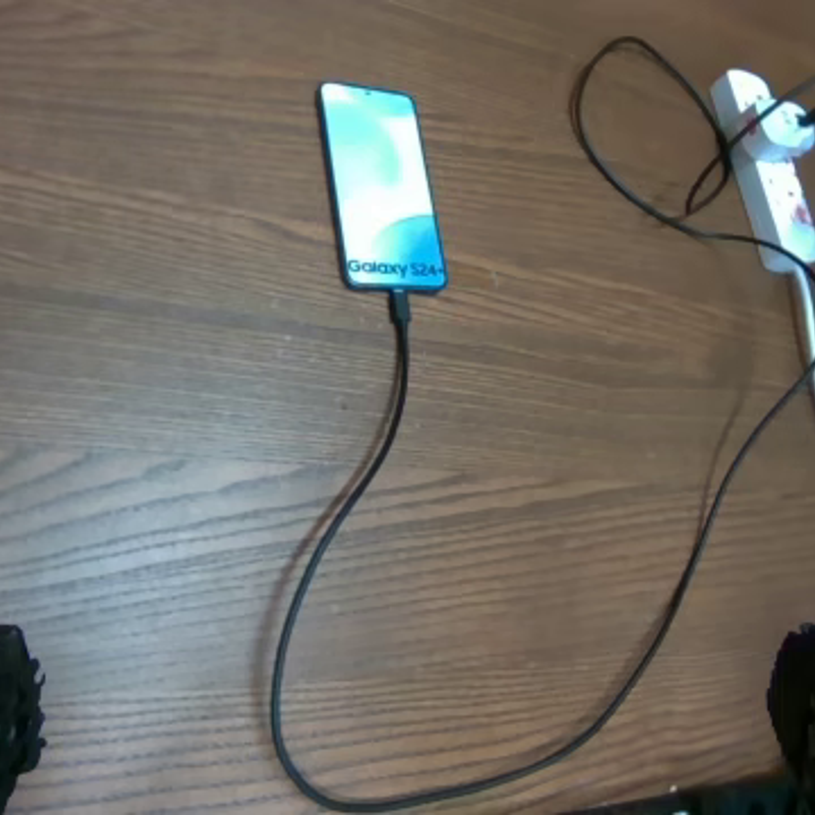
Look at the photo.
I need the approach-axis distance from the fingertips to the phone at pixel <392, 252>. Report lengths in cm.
41.6
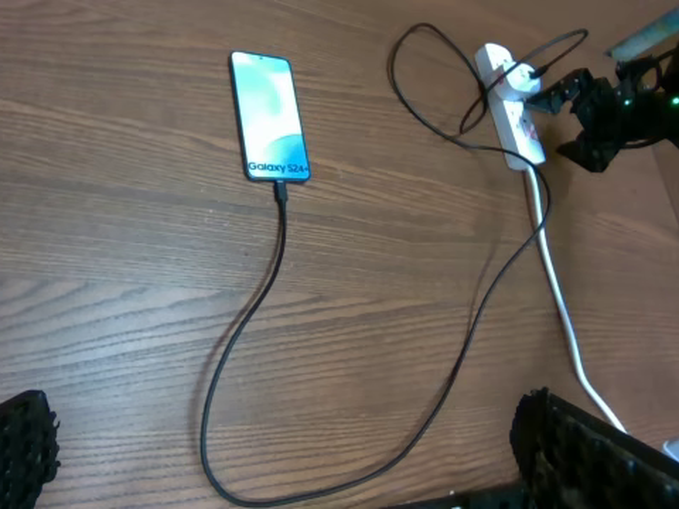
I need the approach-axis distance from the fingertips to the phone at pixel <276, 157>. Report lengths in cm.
41.6
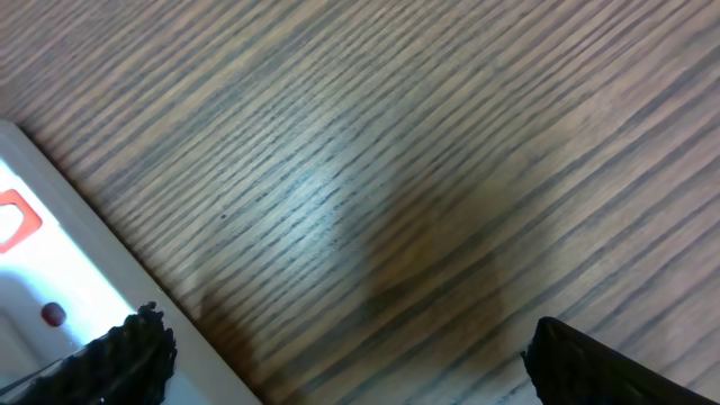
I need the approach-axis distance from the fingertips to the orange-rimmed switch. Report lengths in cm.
1.7
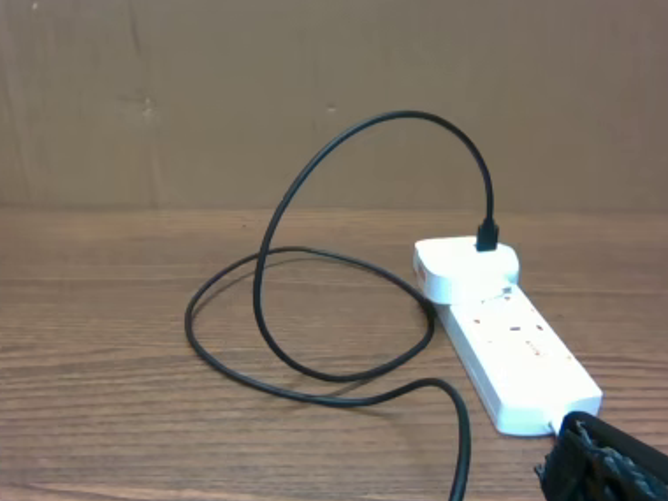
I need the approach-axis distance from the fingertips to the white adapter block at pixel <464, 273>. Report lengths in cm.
27.9
